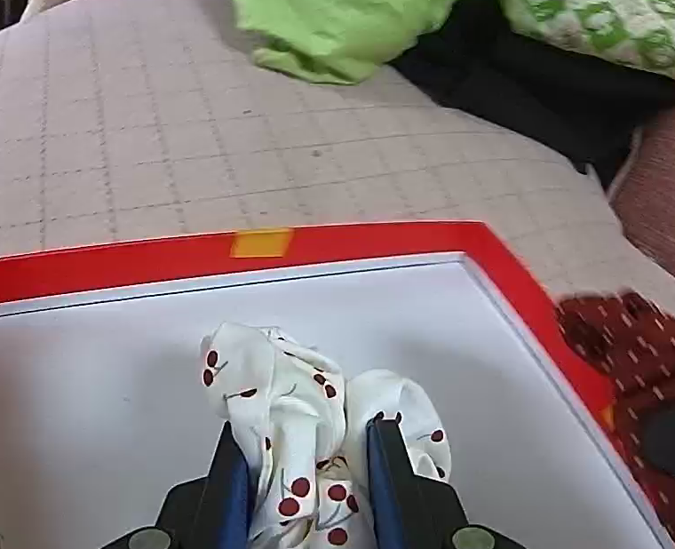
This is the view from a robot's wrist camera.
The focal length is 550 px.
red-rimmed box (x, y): (105, 267)
